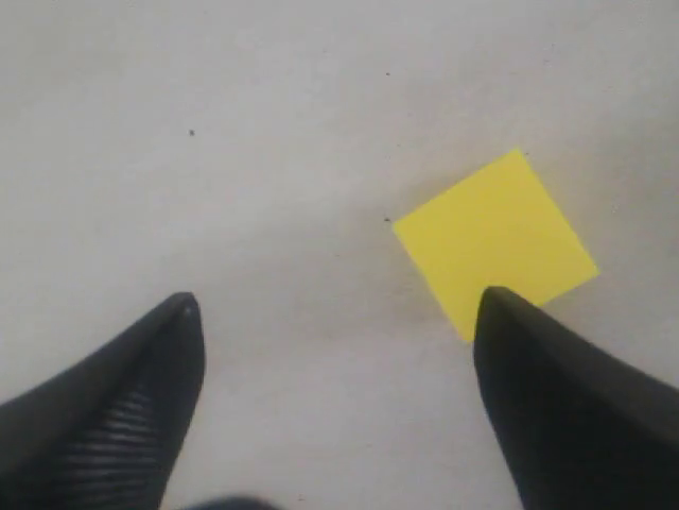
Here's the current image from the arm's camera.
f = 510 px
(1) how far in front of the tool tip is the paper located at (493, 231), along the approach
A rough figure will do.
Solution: 0.10 m.
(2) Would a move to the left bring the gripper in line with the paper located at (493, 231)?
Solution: No.
